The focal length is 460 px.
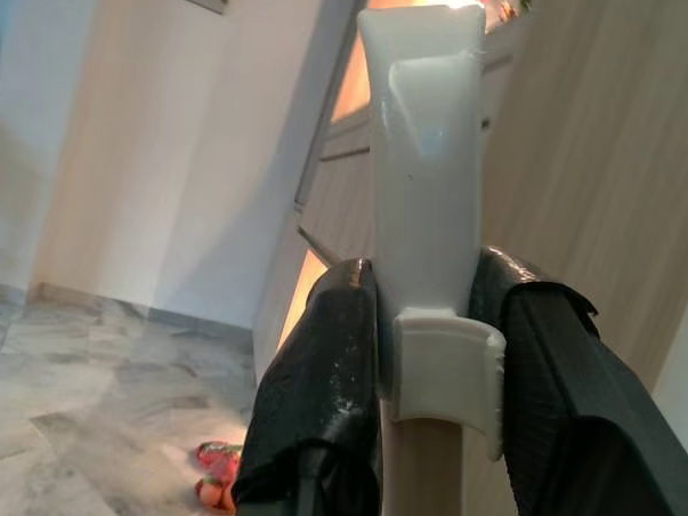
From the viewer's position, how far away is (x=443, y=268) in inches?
3.13

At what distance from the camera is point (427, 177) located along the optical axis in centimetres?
7.9

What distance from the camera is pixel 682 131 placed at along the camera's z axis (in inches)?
29.22

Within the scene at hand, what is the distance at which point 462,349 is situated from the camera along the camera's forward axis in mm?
73

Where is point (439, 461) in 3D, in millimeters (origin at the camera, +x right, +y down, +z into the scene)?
(17, 36, 82)

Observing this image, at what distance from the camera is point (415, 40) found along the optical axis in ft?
0.268

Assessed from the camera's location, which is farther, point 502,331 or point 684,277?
point 684,277

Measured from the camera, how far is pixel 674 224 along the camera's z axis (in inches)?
30.45

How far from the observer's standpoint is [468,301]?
80 mm

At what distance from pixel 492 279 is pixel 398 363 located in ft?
0.068

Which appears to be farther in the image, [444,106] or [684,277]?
[684,277]

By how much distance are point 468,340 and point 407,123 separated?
0.038 meters

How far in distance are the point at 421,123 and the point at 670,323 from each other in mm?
907

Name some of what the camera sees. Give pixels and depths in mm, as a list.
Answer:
- dustpan handle (428, 183): 79 mm

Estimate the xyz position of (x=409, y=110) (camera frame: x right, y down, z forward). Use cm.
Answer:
(1.1, -2.6, 8.0)

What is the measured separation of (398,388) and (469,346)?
0.047 ft

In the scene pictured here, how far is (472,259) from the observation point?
8.1 cm
